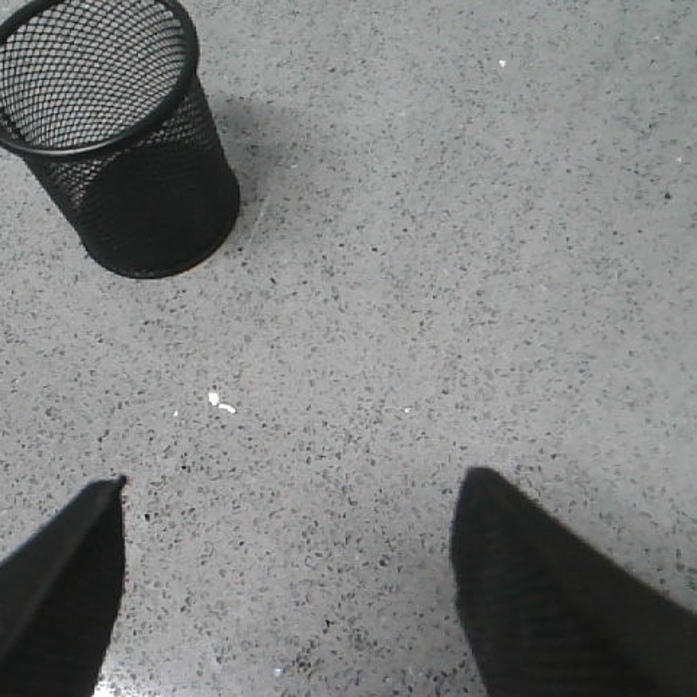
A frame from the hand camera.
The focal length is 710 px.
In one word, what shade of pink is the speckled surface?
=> Grey
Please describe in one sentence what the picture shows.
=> A black mesh cup stands at the upper left of a speckled grey surface, with two dark, blurry gripper fingers visible at the bottom.
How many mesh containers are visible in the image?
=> There is one mesh container visible.
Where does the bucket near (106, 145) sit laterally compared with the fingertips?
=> Maybe 64 mm left.
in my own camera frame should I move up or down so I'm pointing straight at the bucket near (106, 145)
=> Nudge it up.
